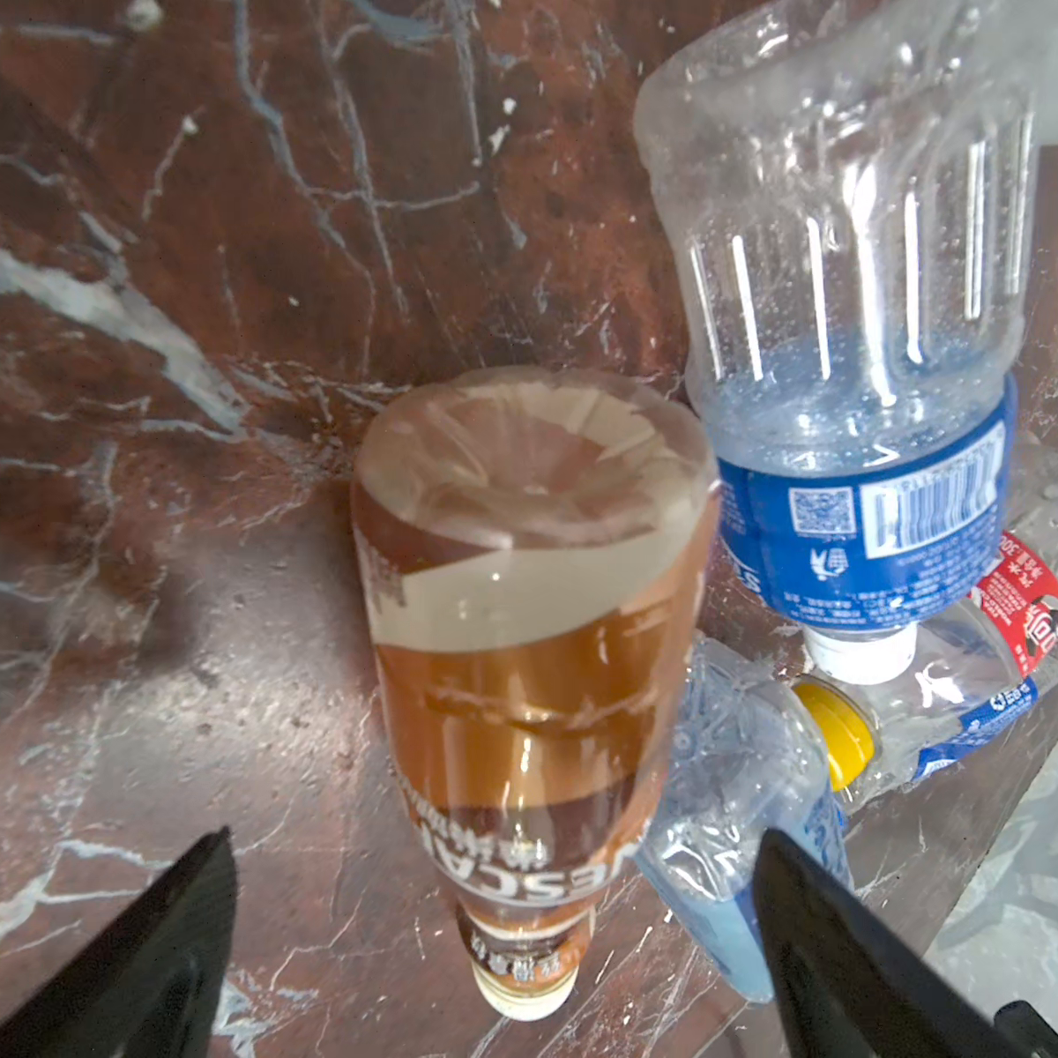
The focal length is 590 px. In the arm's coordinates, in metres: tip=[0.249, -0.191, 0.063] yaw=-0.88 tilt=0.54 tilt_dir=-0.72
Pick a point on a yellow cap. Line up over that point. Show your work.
Yellow cap: pixel (850, 743)
Going straight down, the gripper lands at: (461, 832)
Offset right in the image: about 0.138 m
Offset up in the image: about -0.045 m (measured parallel to the ground, though from here the point appears above the landing spot)
Image right, in the arm's axes = (cos(yaw), sin(yaw)) = (cos(-0.88), sin(-0.88)) = (0.637, -0.771)
Image up, in the arm's axes = (-sin(yaw), cos(yaw)) = (0.771, 0.637)
Move = offset right * image right + offset up * image up = 0.138 * (0.637, -0.771) + (-0.045) * (0.771, 0.637) = (0.053, -0.135) m
New position = tip + move = (0.249, -0.191) + (0.053, -0.135) = (0.302, -0.326) m
Length of the move = sqrt(0.053^2 + (-0.135)^2) = 0.145 m
Lined up before moving (within 0.02 m)? 0.145 >= 0.02, so no
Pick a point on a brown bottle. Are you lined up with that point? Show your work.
Brown bottle: pixel (574, 560)
Going straight down, the gripper lands at: (461, 832)
Offset right in the image: about 0.009 m
Offset up in the image: about 0.051 m
Image right, in the arm's axes = (cos(yaw), sin(yaw)) = (cos(-0.88), sin(-0.88)) = (0.637, -0.771)
Image up, in the arm's axes = (-sin(yaw), cos(yaw)) = (0.771, 0.637)
Move = offset right * image right + offset up * image up = 0.009 * (0.637, -0.771) + 0.051 * (0.771, 0.637) = (0.045, 0.026) m
New position = tip + move = (0.249, -0.191) + (0.045, 0.026) = (0.294, -0.165) m
Length of the move = sqrt(0.045^2 + 0.026^2) = 0.052 m
Lined up (within 0.02 m)? 0.052 >= 0.02, so no
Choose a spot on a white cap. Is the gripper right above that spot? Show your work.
White cap: pixel (868, 663)
Going straight down, the gripper lands at: (461, 832)
Offset right in the image: about 0.136 m
Offset up in the image: about -0.016 m (measured parallel to the ground, though from here the point appears above the landing spot)
Image right, in the arm's axes = (cos(yaw), sin(yaw)) = (cos(-0.88), sin(-0.88)) = (0.637, -0.771)
Image up, in the arm's axes = (-sin(yaw), cos(yaw)) = (0.771, 0.637)
Move = offset right * image right + offset up * image up = 0.136 * (0.637, -0.771) + (-0.016) * (0.771, 0.637) = (0.074, -0.115) m
New position = tip + move = (0.249, -0.191) + (0.074, -0.115) = (0.323, -0.306) m
Length of the move = sqrt(0.074^2 + (-0.115)^2) = 0.137 m
Lined up (within 0.02 m)? 0.137 >= 0.02, so no
